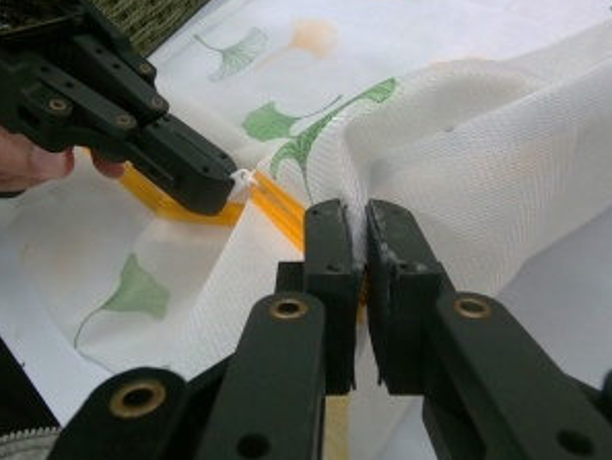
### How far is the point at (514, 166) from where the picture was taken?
131 millimeters

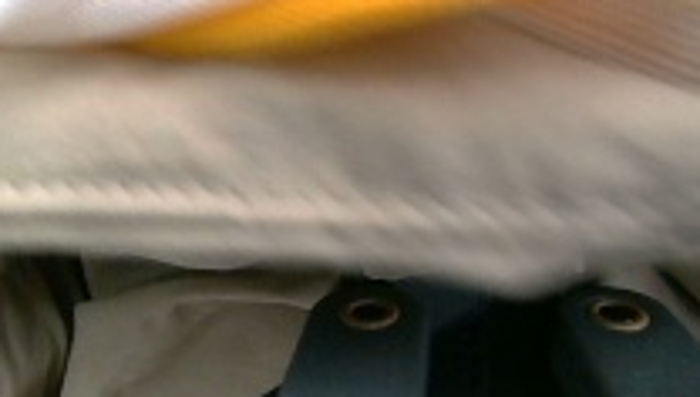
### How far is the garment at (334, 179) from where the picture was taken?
81 millimeters

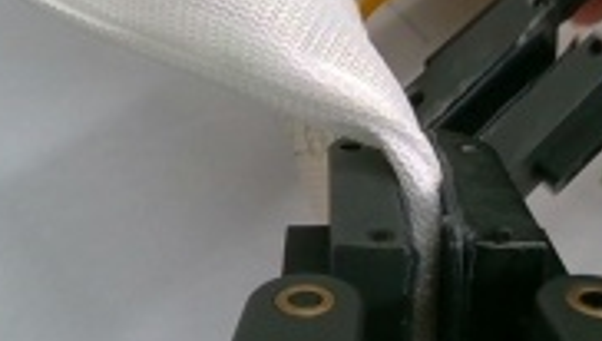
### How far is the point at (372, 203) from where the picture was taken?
87 millimeters

